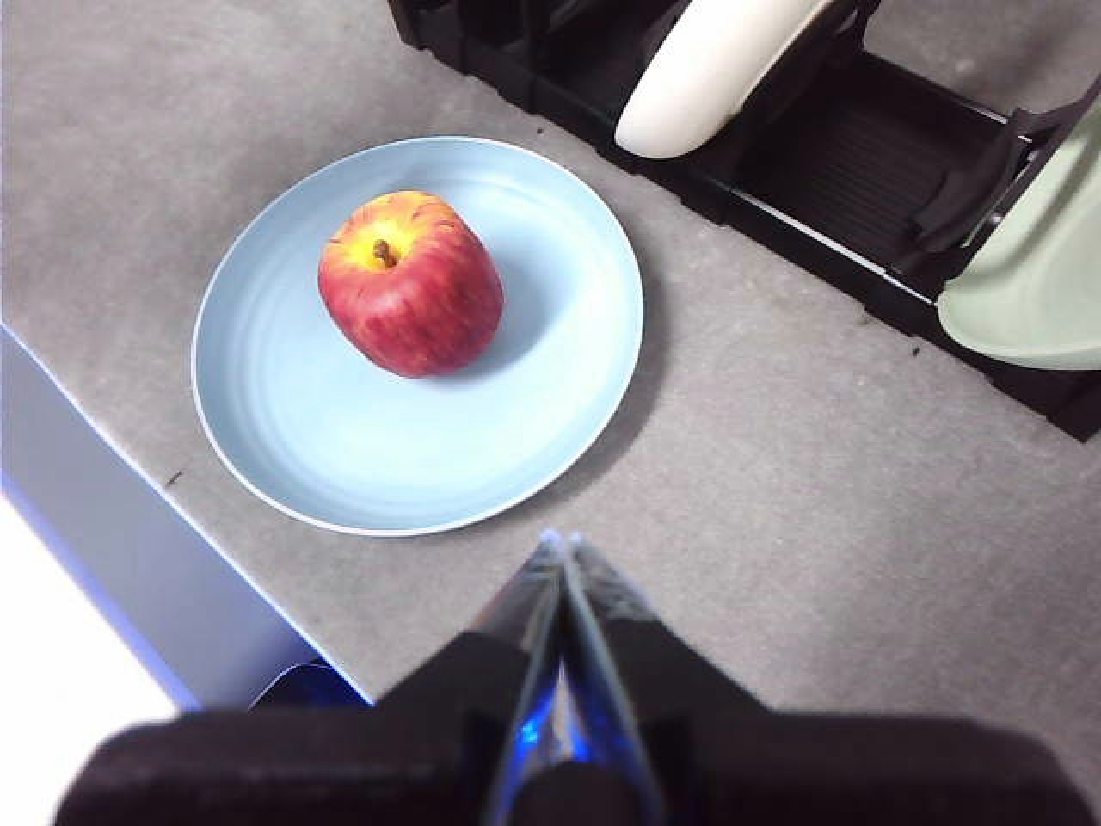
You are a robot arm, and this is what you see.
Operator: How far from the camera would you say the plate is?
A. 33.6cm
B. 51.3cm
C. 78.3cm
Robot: A
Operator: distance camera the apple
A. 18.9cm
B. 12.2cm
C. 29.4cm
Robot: C
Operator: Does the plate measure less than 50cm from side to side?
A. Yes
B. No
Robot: A
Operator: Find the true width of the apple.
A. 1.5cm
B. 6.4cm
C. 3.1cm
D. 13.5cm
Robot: B
